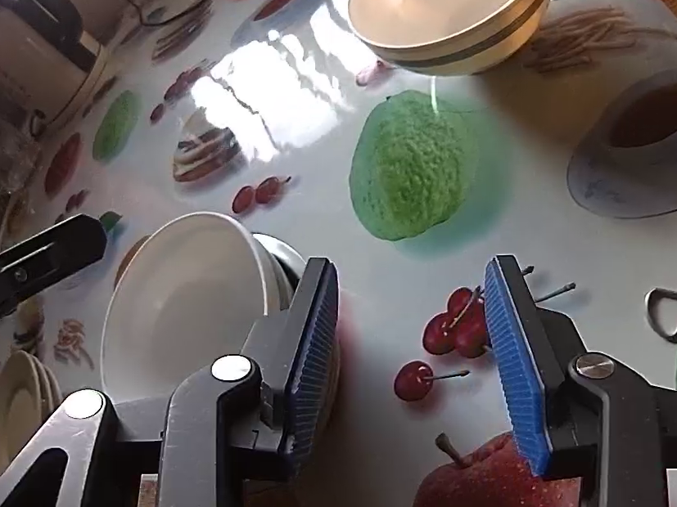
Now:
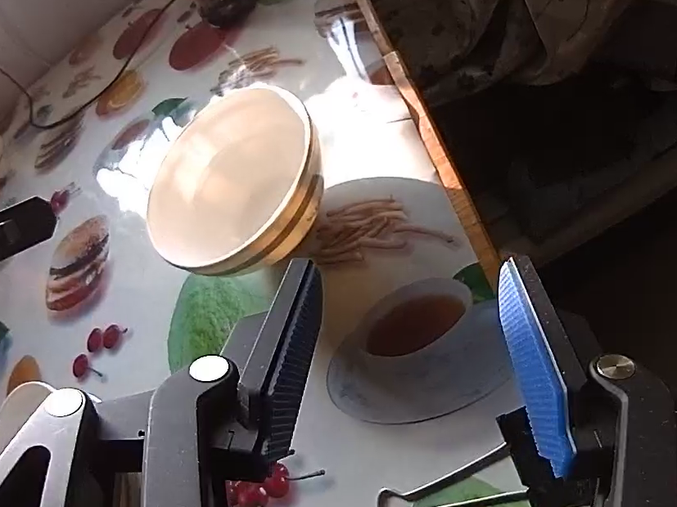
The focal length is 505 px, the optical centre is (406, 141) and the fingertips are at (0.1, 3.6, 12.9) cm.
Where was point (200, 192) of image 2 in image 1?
out of view
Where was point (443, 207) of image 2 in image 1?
[663, 13]
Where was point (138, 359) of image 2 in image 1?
[305, 209]
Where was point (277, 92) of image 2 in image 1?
out of view
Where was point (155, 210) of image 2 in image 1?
[357, 14]
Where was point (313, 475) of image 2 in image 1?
[561, 291]
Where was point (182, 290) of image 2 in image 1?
[368, 123]
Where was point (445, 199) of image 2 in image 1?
[664, 7]
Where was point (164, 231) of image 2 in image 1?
[373, 32]
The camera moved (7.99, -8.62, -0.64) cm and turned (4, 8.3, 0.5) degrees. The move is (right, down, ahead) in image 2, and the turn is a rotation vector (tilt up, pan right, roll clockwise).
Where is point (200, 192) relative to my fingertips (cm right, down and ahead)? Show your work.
In image 1: out of view, so can't triangulate
Estimated depth ≈ 27.9 cm
Right of the camera ≈ -12.2 cm
Down from the camera ≈ 3.0 cm
From the fingertips = (right, down, depth) − fingertips = (-12.2, 3.0, 27.9) − (0.1, 3.6, 12.9) = (-12.3, -0.6, 15.0) cm
Between the fingers? no
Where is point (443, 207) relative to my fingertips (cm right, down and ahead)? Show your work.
In image 1: (663, 13)
Lens distortion: too large to triangulate
Estimated depth ≈ 26.2 cm
Right of the camera = (x − centre x) × depth / focal length = (443 − 406) × 26.2 / 505 = 1.9 cm
Down from the camera = (y − centre y) × depth / focal length = (207 − 141) × 26.2 / 505 = 3.4 cm
From the fingertips = (right, down, depth) − fingertips = (1.9, 3.4, 26.2) − (0.1, 3.6, 12.9) = (1.8, -0.2, 13.3) cm
Between the fingers? no
